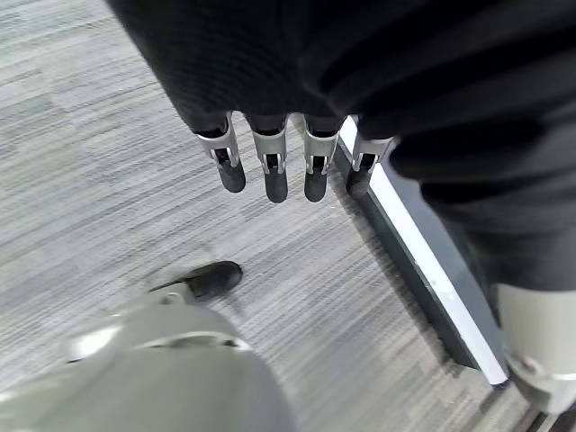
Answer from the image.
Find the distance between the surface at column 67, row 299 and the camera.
approximately 47 centimeters

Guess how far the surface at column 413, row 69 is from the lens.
approximately 5 centimeters

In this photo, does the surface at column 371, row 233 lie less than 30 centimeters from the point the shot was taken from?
nope

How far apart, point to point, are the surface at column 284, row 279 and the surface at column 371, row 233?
approximately 21 centimeters

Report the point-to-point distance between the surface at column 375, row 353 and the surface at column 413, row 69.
approximately 60 centimeters

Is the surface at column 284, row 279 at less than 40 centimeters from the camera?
nope

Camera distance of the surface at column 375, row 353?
approximately 57 centimeters

